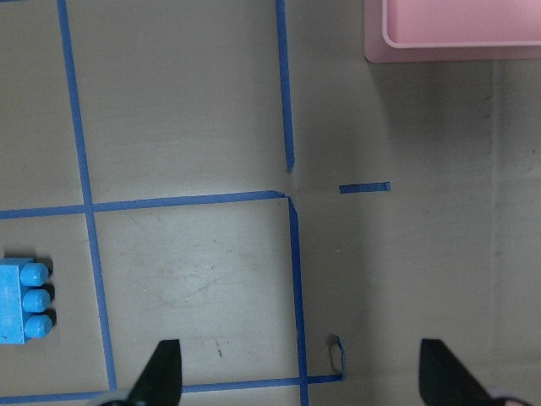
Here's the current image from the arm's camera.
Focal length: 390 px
1. Are my finger tips less than 30 cm off from the light-blue block located at (23,301)?
no
